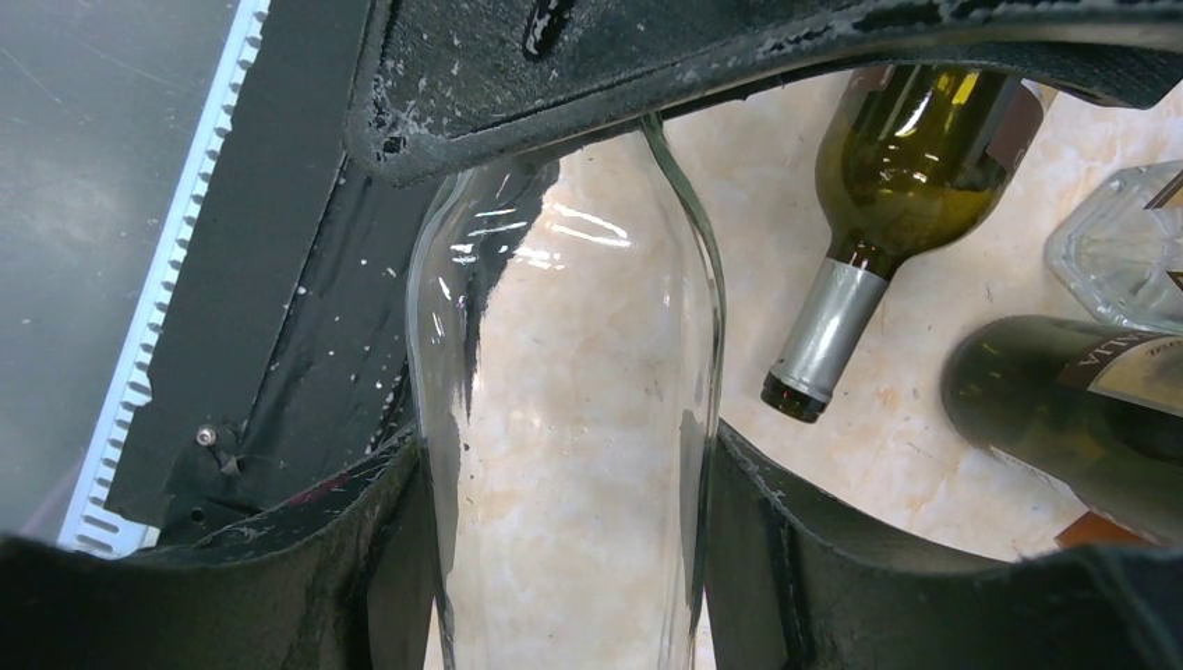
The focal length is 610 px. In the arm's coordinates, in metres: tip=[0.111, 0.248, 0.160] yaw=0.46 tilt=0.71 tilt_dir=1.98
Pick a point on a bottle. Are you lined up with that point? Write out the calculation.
Bottle: at (933, 126)
Spot straight below the gripper: (575, 422)
Offset right in the picture ≈ 0.133 m
Offset up in the picture ≈ 0.087 m
Picture right, in the arm's axes = (cos(yaw), sin(yaw)) = (cos(0.46), sin(0.46)) = (0.896, 0.444)
Picture up, in the arm's axes = (-sin(yaw), cos(yaw)) = (-0.444, 0.896)
Move = offset right · picture right + offset up · picture up = 0.133 · (0.896, 0.444) + 0.087 · (-0.444, 0.896) = (0.081, 0.137) m
Target = tip + move = (0.111, 0.248) + (0.081, 0.137) = (0.192, 0.385) m
Length of the move = √(0.081² + 0.137²) = 0.159 m
Lined up (within 0.02 m)? 0.159 ≥ 0.02, so no
